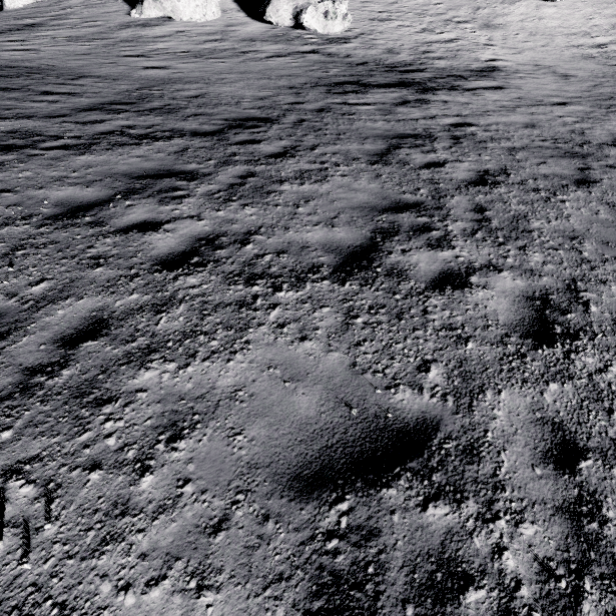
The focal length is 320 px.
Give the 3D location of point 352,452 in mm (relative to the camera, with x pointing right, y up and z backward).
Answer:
(317, -1044, -2315)

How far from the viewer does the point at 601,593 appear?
1827mm

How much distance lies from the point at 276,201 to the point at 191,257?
193cm

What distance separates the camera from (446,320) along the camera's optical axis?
11.1 ft

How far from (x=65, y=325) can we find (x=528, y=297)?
492 centimetres

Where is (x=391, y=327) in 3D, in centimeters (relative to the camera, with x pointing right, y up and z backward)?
(84, -20, -326)

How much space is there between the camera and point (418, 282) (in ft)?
12.6

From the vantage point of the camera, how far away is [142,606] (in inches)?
65.8

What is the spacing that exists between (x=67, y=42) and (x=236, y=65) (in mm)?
10236

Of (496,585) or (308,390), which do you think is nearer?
(496,585)

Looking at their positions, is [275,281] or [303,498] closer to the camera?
[303,498]

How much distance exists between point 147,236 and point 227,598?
395 centimetres

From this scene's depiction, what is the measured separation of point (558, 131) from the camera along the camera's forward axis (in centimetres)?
918

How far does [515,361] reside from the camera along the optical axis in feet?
9.96

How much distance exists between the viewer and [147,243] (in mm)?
4121

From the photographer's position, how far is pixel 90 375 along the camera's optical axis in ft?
8.68

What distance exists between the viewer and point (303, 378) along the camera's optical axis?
2752 mm

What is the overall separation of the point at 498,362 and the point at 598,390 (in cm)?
83

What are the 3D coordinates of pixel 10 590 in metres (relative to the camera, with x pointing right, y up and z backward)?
(-1.59, -1.51, -1.68)

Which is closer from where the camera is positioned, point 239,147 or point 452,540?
point 452,540

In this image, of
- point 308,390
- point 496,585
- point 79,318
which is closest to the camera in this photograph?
point 496,585

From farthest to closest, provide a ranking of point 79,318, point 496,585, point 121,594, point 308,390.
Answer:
point 79,318, point 308,390, point 496,585, point 121,594

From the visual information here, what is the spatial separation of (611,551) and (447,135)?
29.6ft
